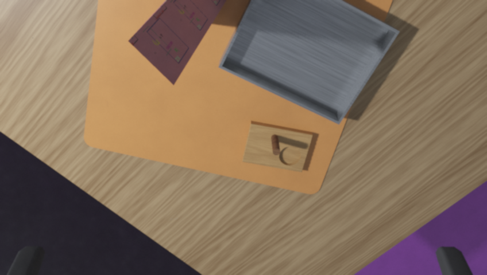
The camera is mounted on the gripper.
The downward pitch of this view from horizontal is 64 deg.
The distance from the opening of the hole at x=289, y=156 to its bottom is 0.5 cm.
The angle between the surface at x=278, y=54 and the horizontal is 0 deg.
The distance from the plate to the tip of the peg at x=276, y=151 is 3.8 cm.
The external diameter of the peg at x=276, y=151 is 0.9 cm.
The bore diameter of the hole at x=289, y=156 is 2.8 cm.
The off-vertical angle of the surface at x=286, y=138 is 90 deg.
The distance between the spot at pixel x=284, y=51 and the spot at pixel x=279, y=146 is 12.1 cm.
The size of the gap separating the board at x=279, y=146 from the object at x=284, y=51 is 3.2 cm.
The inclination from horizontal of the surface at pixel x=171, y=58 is 77 deg.
